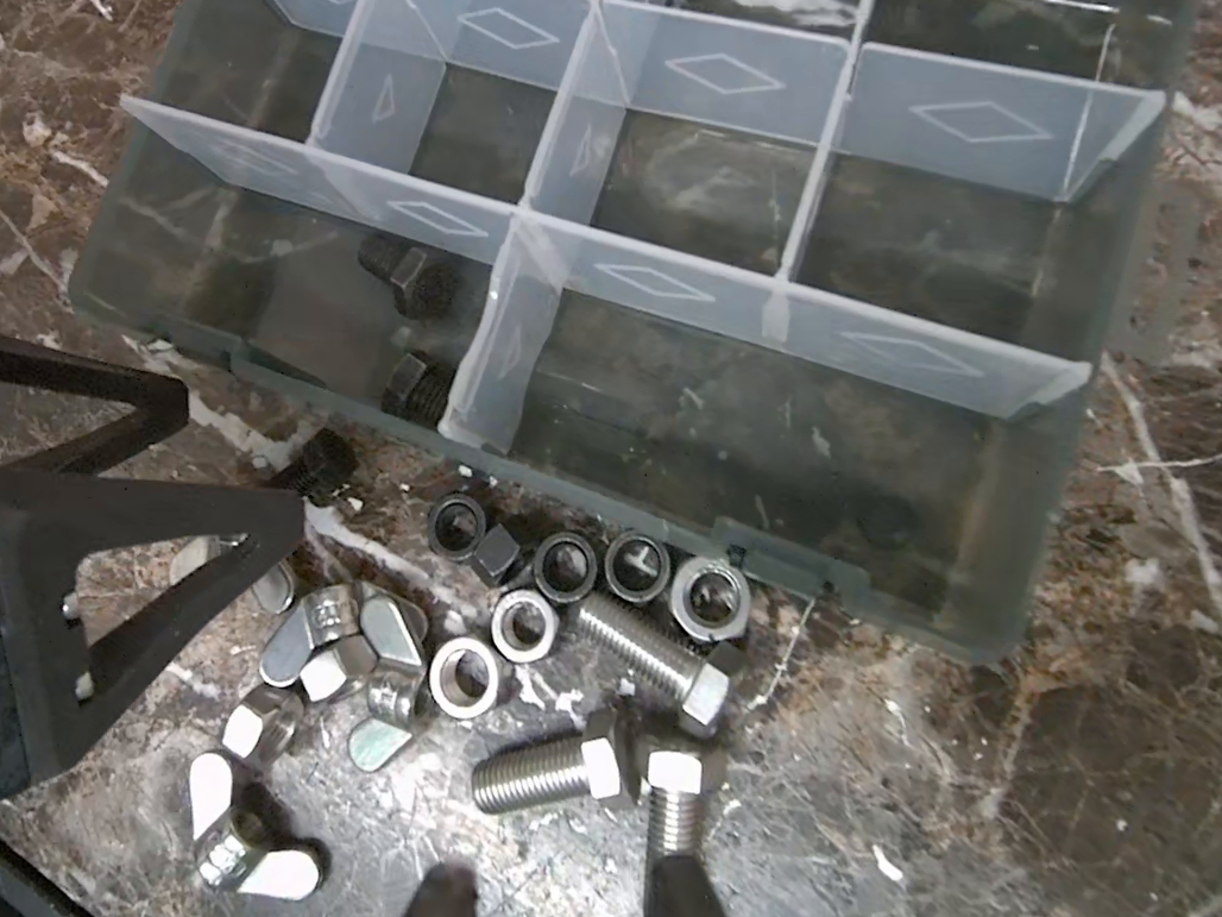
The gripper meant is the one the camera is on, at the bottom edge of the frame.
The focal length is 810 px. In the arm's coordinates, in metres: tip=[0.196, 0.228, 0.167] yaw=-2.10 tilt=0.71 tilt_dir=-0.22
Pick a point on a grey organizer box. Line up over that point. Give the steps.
Grey organizer box: pixel (749, 82)
Spot straight below the gripper: (680, 736)
Offset right in the picture ≈ 0.029 m
Offset up in the picture ≈ 0.177 m
Picture right, in the arm's axes = (cos(yaw), sin(yaw)) = (cos(-2.10), sin(-2.10)) = (-0.505, -0.863)
Picture up, in the arm's axes = (-sin(yaw), cos(yaw)) = (0.863, -0.505)
Move = offset right · picture right + offset up · picture up = 0.029 · (-0.505, -0.863) + 0.177 · (0.863, -0.505) = (0.138, -0.114) m
New position = tip + move = (0.196, 0.228) + (0.138, -0.114) = (0.334, 0.114) m
Length of the move = √(0.138² + (-0.114)²) = 0.179 m
Lined up before the move (within 0.02 m)? 0.179 ≥ 0.02, so no
